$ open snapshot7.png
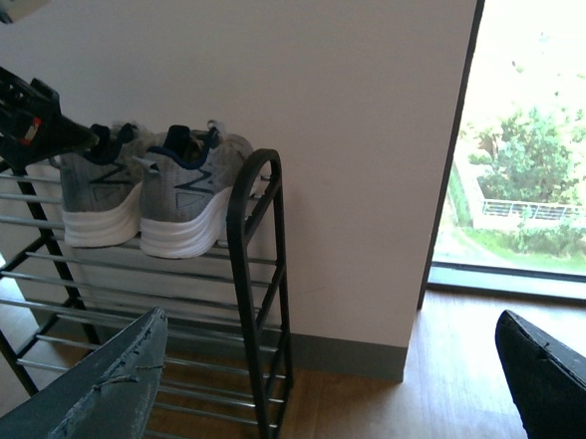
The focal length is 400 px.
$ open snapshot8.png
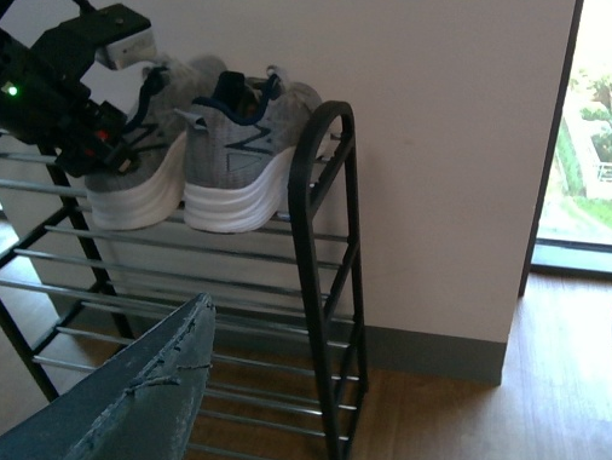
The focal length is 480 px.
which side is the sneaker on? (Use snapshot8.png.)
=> left
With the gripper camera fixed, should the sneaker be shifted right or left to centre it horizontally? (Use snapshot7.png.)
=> right
